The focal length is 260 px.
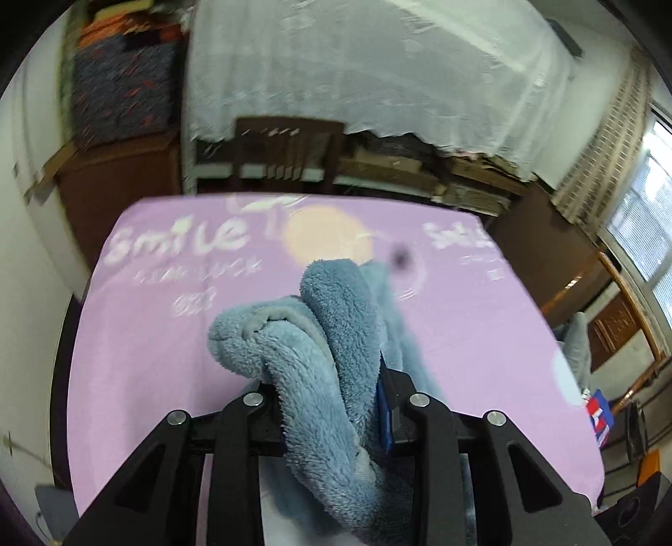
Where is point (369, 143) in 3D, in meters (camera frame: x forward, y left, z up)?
(0.996, -0.141, 0.621)

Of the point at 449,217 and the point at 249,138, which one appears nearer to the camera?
the point at 449,217

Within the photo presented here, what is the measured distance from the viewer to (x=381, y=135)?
3.075 feet

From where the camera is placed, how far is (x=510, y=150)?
104.3cm

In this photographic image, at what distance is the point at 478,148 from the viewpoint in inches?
40.54

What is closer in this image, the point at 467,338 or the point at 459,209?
the point at 467,338

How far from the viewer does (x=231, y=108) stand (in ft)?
2.25

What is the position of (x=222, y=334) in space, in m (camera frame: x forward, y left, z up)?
(0.089, 0.043, -0.018)

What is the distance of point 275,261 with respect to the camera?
1.160ft

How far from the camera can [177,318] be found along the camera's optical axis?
0.844 feet

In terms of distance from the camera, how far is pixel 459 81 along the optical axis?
2.498ft

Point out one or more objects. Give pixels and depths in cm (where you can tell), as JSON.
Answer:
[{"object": "dark wooden chair", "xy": [290, 151], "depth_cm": 80.9}, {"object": "fluffy blue fleece garment", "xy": [319, 319], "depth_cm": 9.9}, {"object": "window", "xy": [647, 219]}]

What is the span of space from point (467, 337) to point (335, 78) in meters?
0.91

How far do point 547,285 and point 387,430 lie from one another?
164.9cm

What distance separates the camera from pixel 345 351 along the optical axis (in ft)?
0.30

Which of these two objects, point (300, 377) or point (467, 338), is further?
point (467, 338)

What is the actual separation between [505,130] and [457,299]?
1194mm

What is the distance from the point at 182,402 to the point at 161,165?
947 mm
